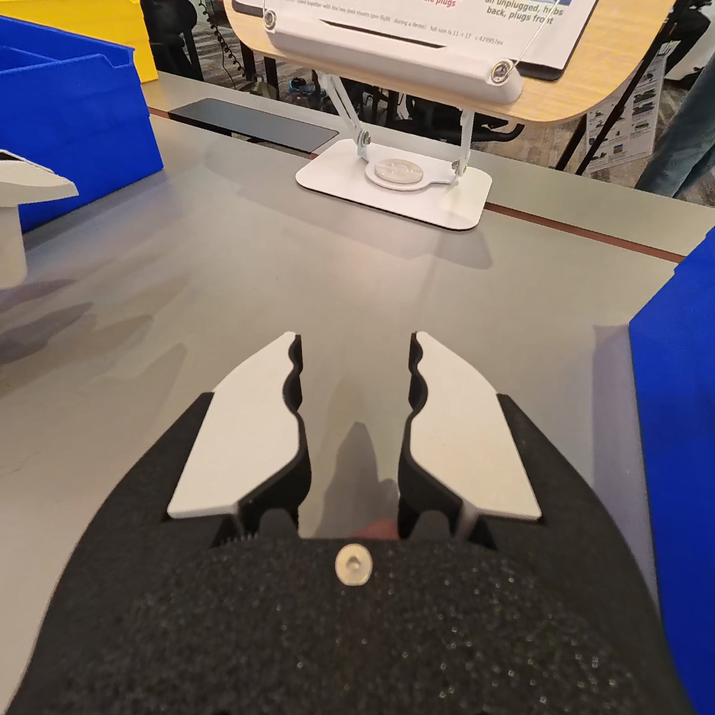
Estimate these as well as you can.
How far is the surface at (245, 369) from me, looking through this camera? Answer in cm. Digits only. 10.1
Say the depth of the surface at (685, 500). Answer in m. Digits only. 0.148
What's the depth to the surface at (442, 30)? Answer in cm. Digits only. 21.8
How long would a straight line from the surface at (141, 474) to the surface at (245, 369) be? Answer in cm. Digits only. 4.2
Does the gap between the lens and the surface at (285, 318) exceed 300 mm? no
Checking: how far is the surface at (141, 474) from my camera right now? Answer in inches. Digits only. 2.6
